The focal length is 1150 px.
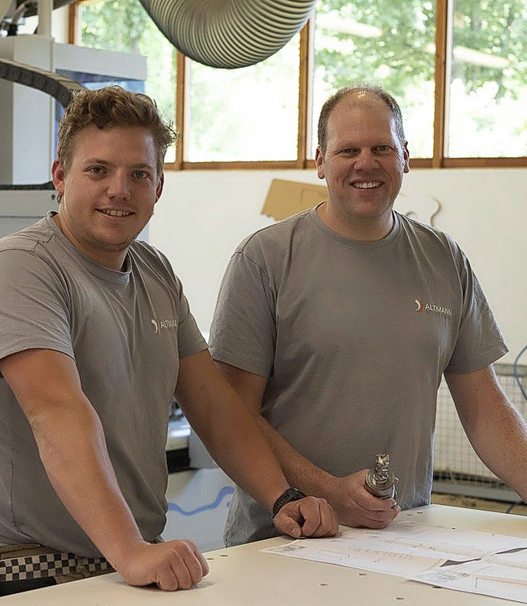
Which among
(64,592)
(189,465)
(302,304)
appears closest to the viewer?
(64,592)

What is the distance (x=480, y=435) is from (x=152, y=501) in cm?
69

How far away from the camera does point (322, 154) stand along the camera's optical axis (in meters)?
2.08

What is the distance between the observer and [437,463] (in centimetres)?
589

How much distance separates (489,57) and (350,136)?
4155 mm

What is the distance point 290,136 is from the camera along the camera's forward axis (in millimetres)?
6877

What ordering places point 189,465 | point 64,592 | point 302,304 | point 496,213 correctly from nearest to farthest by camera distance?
point 64,592 < point 302,304 < point 189,465 < point 496,213

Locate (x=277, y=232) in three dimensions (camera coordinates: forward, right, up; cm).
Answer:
(209, 3, 13)

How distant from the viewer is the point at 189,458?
123 inches

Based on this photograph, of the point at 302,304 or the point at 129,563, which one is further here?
the point at 302,304

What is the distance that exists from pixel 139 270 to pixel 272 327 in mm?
316

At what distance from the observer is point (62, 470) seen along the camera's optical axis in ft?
4.99

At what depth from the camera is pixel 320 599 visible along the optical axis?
146cm

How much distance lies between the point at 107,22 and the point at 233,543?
247 inches

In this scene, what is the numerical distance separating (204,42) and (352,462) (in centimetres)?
202

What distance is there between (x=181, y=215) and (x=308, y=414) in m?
5.34

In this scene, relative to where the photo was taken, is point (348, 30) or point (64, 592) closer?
point (64, 592)

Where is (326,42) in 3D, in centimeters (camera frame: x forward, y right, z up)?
(666, 36, 150)

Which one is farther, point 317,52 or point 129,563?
point 317,52

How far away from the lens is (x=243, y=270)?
80.8 inches

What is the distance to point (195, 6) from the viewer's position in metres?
3.62

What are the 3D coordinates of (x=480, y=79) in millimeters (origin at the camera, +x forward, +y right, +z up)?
(5962, 1125, 1162)

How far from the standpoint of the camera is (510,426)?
2.13m
